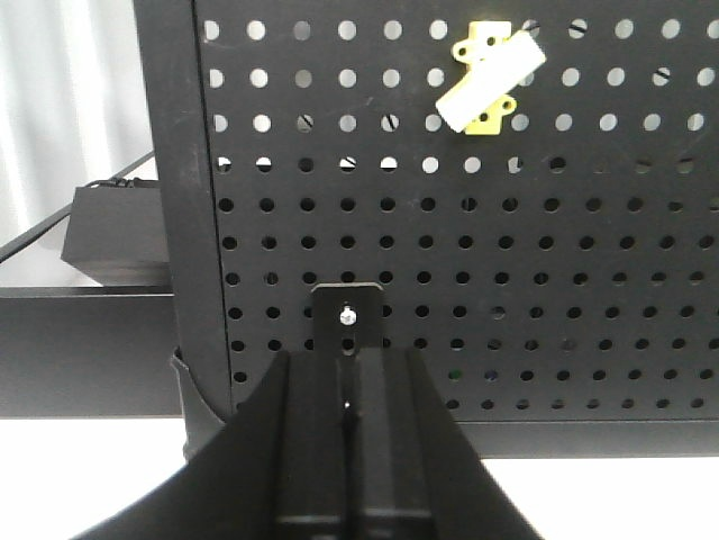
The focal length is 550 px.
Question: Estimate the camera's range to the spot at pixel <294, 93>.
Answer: approx. 19.9 centimeters

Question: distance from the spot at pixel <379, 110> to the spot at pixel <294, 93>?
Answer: approx. 3.1 centimeters

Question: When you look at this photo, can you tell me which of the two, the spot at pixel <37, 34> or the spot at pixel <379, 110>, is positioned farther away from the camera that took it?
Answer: the spot at pixel <37, 34>

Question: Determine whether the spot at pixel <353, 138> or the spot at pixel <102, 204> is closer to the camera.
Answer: the spot at pixel <353, 138>

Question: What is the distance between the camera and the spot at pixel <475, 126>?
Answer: approx. 19.4 centimeters

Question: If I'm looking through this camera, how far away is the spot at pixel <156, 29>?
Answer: approx. 19.2 centimeters

